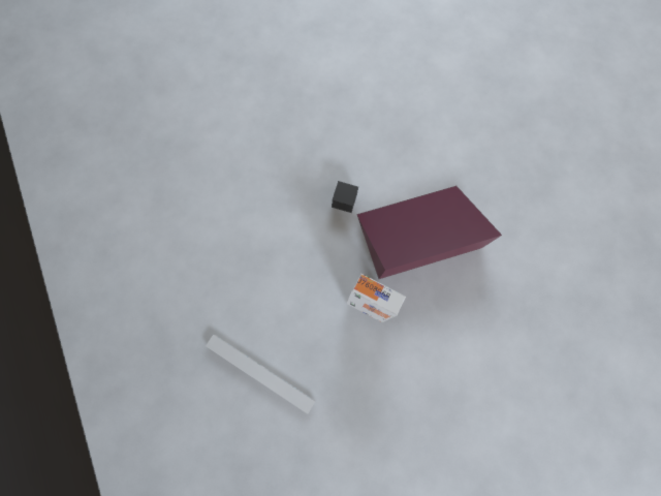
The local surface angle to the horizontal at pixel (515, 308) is 0 degrees.
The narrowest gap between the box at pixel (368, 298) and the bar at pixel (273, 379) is 0.102 m.
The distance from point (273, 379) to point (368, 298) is 0.145 m.
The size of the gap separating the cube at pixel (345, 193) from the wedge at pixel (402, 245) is 0.006 m.
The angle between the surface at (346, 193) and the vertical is 90 degrees.
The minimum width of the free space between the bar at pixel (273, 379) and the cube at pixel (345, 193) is 0.188 m.
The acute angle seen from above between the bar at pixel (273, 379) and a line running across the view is 32 degrees.
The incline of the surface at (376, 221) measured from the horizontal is 34 degrees.
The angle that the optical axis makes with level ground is 76 degrees.
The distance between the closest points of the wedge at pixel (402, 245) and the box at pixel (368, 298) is 0.022 m.
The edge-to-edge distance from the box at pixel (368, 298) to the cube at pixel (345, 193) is 0.088 m.
